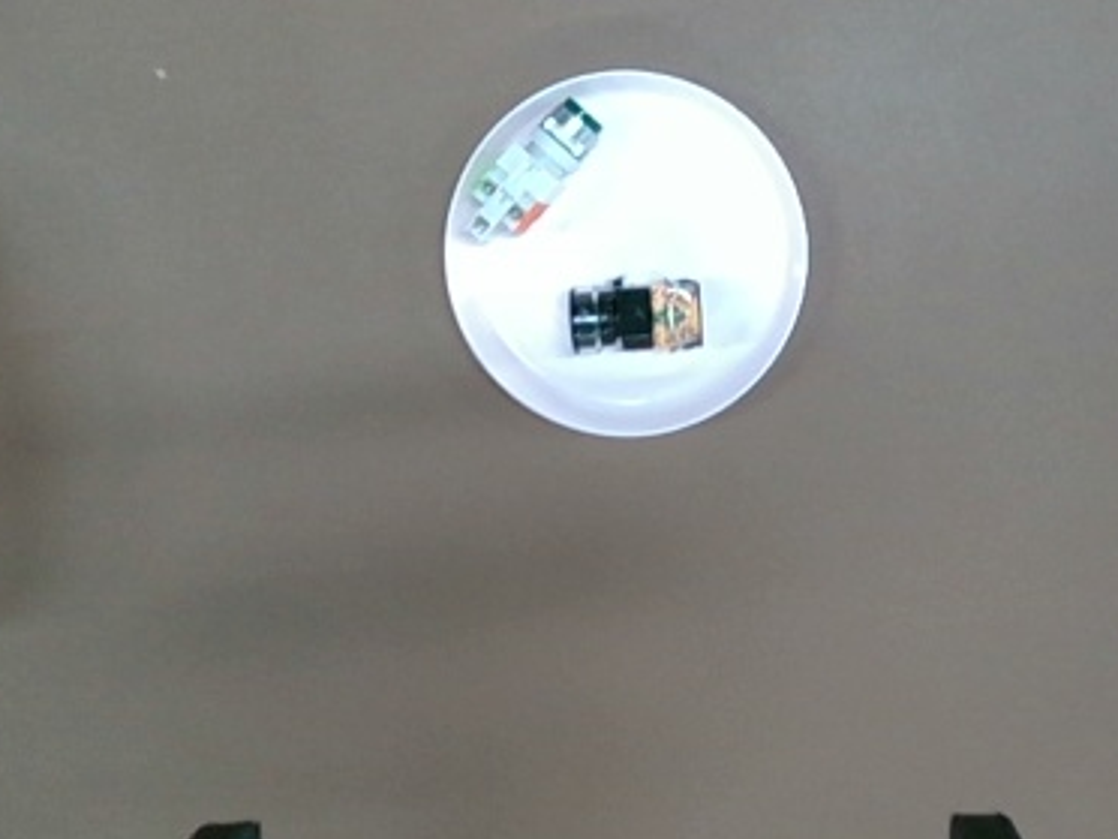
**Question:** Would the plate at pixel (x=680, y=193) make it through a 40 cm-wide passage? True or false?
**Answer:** true

